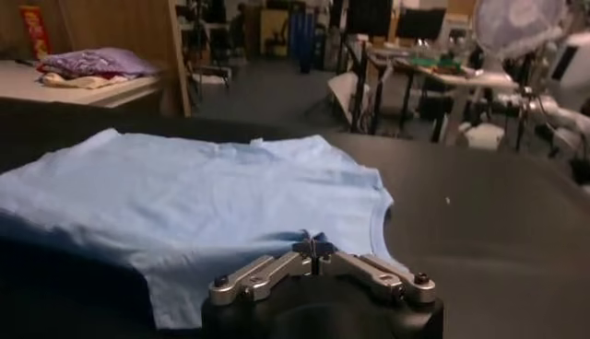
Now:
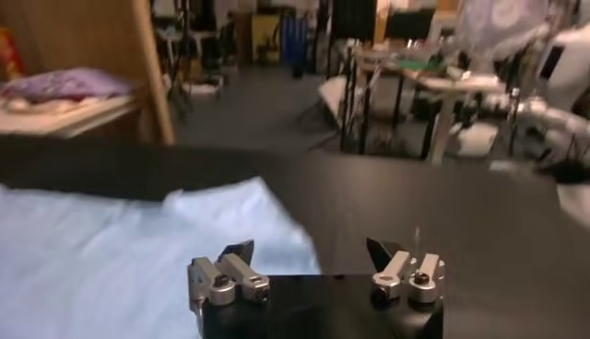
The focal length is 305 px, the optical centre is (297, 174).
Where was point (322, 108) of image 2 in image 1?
[331, 102]
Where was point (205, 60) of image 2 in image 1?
[213, 51]
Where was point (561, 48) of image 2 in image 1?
[575, 48]
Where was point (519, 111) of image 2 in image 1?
[532, 108]
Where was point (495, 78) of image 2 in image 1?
[507, 77]
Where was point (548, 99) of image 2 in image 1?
[558, 100]
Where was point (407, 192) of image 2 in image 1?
[435, 168]
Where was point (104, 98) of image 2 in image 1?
[133, 77]
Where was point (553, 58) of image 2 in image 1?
[565, 59]
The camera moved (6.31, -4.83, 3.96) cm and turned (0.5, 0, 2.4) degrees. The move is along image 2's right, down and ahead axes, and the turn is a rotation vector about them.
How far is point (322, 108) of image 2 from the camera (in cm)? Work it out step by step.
In image 1: (331, 102)
Lens distortion: small
Corrected for the turn = (331, 102) rotated by (-0.5, 0, -2.4) degrees = (328, 103)
Parallax in x = 328 - 322 = 6 px, too small to triangulate
Depth ≈ 384.4 cm
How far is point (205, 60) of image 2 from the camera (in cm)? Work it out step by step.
In image 1: (213, 51)
Lens distortion: small
Corrected for the turn = (213, 51) rotated by (-0.5, 0, -2.4) degrees = (208, 58)
Parallax in x = 208 - 205 = 3 px, too small to triangulate
Depth ≈ 549.7 cm
